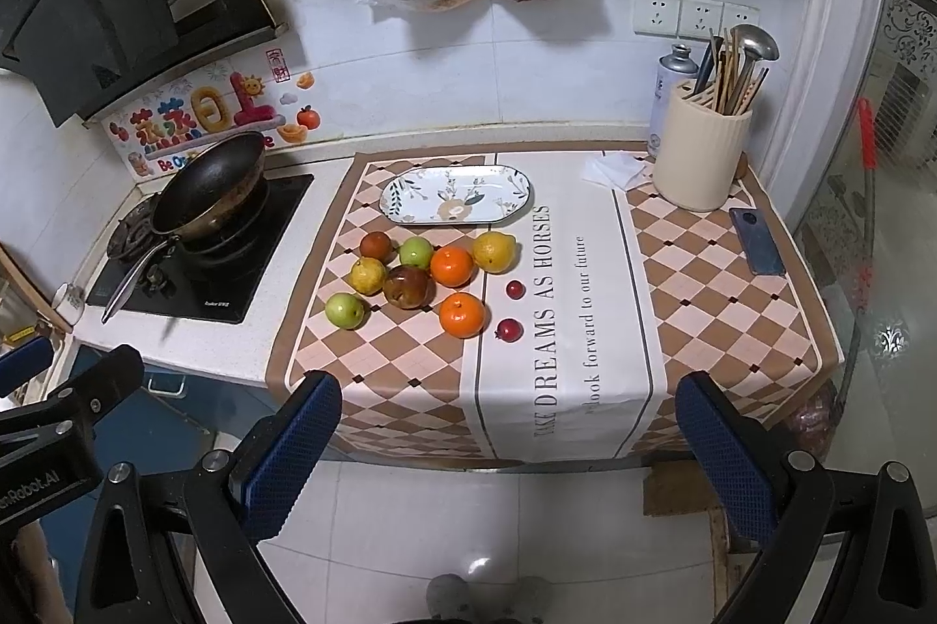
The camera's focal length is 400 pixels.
Q1. Scanning this image right to left, as in Arabic, would you reach the phone after or before the centre?
A1. Before

Q2. An arrow in the image starts at the dark red fruit at (x=508, y=328) and ends at the phone. Ignoring vertical movement, which way does it point, right or left?
A2. Right

Q3. If you reflected this image in a mirror held along its side edge, would the reflection show the dark red fruit at (x=508, y=328) to the right or left of the green apple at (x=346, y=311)?
A3. Left

